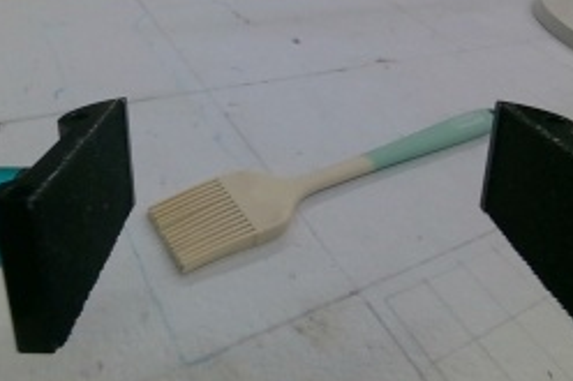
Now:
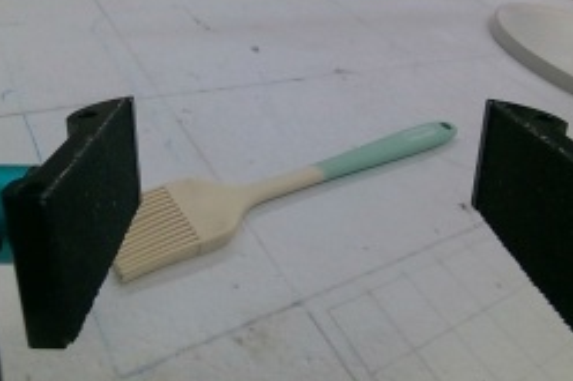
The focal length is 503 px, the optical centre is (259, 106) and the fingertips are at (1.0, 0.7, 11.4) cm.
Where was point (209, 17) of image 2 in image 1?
[247, 10]
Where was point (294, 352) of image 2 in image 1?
[354, 340]
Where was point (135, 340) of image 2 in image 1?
[198, 329]
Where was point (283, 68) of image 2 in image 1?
[325, 59]
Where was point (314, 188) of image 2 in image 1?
[363, 178]
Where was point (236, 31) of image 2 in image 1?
[276, 23]
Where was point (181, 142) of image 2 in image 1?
[230, 135]
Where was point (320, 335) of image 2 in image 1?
[379, 324]
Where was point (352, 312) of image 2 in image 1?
[409, 301]
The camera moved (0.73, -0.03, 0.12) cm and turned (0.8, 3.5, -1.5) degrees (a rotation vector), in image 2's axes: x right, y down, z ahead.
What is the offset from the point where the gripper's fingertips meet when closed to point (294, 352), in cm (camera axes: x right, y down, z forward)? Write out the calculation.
Same point in image 1: (354, 340)
Lens distortion: small
Without the rotation = (354, 340) rotated by (-0.8, -3.5, 1.5) degrees = (317, 348)
Parallax in x = 317 - 294 = 23 px
Pixels from centre = 317 - 259 = 58 px
Depth = (focal length * move right - pixels from centre * move ahead) / parallax = (503 * 0.73 - 58 * 0.12) / 23 = (367.19 - 6.96) / 23 = 360.23 / 23 = 15.7 cm
Right of the camera = (x - centre x) * depth / focal length = (294 - 259) * 15.7 / 503 = 1.1 cm
Down from the camera = (y - centre y) * depth / focal length = (352 - 106) * 15.7 / 503 = 7.7 cm
Offset = (right, down, depth) - fingertips = (1.1, 7.7, 15.7) - (1.0, 0.7, 11.4) = (0.1, 7.0, 4.3) cm
Between the fingers? no
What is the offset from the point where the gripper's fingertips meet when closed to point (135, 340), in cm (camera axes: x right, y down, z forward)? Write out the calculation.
Same point in image 1: (198, 329)
Lens distortion: small
Without the rotation = (198, 329) rotated by (-0.8, -3.5, 1.5) degrees = (160, 338)
Parallax in x = 160 - 135 = 25 px
Pixels from centre = 160 - 259 = -99 px
Depth = (focal length * move right - pixels from centre * move ahead) / parallax = (503 * 0.73 - (-99) * 0.12) / 25 = (367.19 - (-11.88)) / 25 = 379.07 / 25 = 15.2 cm
Right of the camera = (x - centre x) * depth / focal length = (135 - 259) * 15.2 / 503 = -3.7 cm
Down from the camera = (y - centre y) * depth / focal length = (340 - 106) * 15.2 / 503 = 7.1 cm
Offset = (right, down, depth) - fingertips = (-3.7, 7.1, 15.2) - (1.0, 0.7, 11.4) = (-4.7, 6.4, 3.8) cm
Between the fingers? no
